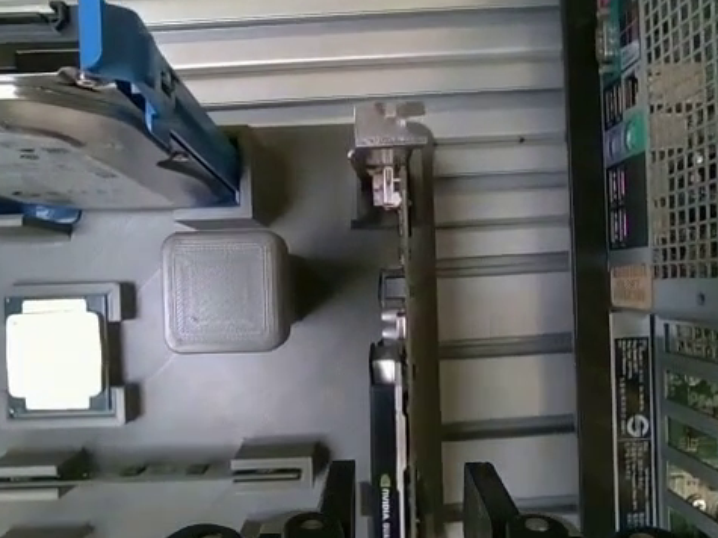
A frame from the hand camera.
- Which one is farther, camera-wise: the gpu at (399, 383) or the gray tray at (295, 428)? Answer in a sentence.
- Of the gpu at (399, 383) and the gray tray at (295, 428), the camera is farther from the gray tray.
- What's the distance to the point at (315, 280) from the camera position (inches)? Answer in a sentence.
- Along the camera's viewing axis, the point at (315, 280) is 11.0 inches out.
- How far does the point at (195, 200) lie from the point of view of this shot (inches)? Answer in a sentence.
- The depth at the point at (195, 200) is 9.9 inches.
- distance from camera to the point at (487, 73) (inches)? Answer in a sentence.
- The z-distance from the camera to the point at (487, 73) is 11.4 inches.
